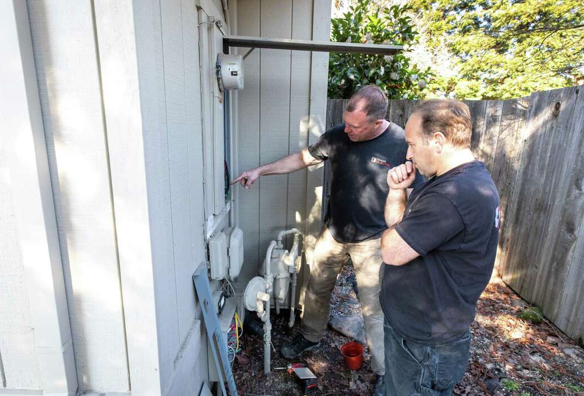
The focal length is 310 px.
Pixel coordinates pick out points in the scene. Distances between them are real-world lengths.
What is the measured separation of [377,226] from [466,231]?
1021 mm

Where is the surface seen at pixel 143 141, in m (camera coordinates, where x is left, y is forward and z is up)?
(0.46, 0.99, 0.18)

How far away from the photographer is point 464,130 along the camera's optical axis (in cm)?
120

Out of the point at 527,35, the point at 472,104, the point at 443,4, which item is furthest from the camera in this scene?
the point at 443,4

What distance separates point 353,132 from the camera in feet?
6.88

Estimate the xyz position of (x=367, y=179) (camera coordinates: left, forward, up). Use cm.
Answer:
(-52, 215, 13)

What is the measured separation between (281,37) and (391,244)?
196cm

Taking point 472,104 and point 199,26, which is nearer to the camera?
point 199,26

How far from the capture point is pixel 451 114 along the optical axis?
1.19 metres

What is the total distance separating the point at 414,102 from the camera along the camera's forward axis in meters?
3.54

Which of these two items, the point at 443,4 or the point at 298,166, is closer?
the point at 298,166

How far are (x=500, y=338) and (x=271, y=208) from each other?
232 cm

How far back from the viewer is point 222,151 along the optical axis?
211 centimetres

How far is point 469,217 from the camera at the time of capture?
1146 millimetres

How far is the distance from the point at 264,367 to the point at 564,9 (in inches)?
422

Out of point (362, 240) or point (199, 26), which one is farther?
point (362, 240)

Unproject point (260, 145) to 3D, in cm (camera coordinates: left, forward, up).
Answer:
(26, 265, 45)

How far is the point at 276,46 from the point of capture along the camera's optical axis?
6.87 feet

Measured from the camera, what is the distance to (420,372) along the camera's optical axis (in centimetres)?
134

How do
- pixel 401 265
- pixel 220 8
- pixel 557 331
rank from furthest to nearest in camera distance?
1. pixel 557 331
2. pixel 220 8
3. pixel 401 265

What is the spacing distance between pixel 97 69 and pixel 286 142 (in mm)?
1787

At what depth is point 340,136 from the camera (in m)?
2.24

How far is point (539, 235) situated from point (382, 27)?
2.74 meters
